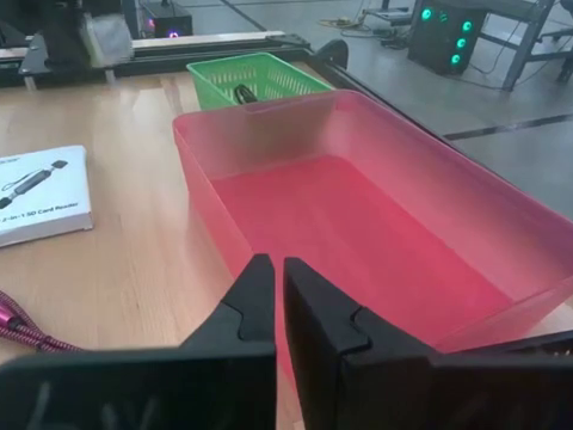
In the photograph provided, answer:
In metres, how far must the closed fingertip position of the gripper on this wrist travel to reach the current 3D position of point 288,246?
0.193

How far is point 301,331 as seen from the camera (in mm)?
83

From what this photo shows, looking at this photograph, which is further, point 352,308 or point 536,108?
point 536,108

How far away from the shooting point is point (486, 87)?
3.022 m

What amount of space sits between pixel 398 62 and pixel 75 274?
358.5 centimetres

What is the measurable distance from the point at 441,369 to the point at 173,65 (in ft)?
2.051

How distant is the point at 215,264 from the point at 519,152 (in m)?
2.430

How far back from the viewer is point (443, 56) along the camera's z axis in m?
3.190

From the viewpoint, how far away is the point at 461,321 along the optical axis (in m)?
0.259

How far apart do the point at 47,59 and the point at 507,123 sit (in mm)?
2683

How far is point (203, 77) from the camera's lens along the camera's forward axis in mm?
461

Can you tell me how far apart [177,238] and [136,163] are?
0.125 meters

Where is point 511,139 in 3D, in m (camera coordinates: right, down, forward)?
(1.308, -0.443, 2.385)

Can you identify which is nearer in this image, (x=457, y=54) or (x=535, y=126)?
(x=535, y=126)

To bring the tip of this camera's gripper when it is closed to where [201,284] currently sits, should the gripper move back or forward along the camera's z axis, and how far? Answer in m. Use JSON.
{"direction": "forward", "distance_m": 0.156}

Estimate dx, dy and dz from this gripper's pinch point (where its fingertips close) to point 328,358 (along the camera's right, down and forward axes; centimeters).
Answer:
(0.6, 0.6, -4.3)

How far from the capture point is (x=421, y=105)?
107.59 inches

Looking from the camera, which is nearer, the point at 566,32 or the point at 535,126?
the point at 535,126

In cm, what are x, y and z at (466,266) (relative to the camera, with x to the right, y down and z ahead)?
(13.2, 3.8, 29.9)

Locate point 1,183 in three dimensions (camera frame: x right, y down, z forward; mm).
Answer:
(-244, -27, 311)

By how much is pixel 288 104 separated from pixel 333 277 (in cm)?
17.3

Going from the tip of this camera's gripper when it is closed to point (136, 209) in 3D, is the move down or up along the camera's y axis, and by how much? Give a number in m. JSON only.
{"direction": "up", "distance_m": 0.023}

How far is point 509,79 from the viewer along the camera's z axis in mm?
2996

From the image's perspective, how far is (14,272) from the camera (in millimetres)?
258

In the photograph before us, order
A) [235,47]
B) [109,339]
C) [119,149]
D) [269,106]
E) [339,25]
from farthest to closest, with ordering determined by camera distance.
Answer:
[339,25] > [235,47] > [119,149] > [269,106] > [109,339]

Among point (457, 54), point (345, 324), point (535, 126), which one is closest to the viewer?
point (345, 324)

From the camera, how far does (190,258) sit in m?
0.284
